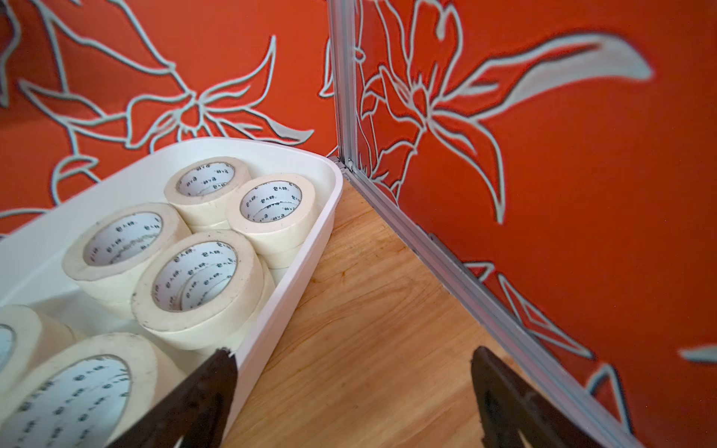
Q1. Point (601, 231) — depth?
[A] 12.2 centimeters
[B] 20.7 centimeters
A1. [B]

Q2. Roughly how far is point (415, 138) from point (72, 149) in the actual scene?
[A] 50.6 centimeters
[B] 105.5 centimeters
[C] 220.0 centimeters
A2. [A]

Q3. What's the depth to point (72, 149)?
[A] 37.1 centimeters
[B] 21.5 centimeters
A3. [A]

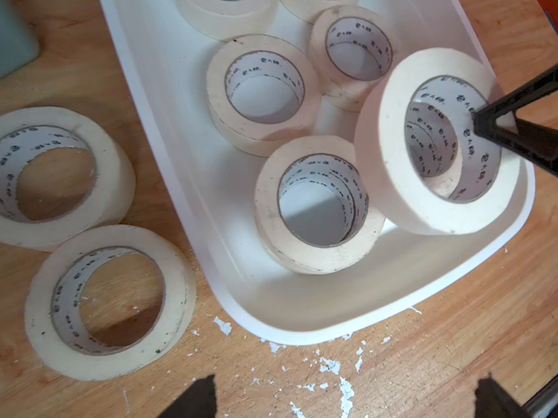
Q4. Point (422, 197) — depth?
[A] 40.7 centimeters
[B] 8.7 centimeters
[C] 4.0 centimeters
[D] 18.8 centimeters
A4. [D]

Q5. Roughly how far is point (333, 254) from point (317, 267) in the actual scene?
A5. 1.7 centimeters.

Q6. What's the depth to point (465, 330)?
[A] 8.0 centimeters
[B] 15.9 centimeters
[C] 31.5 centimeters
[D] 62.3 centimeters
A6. [C]

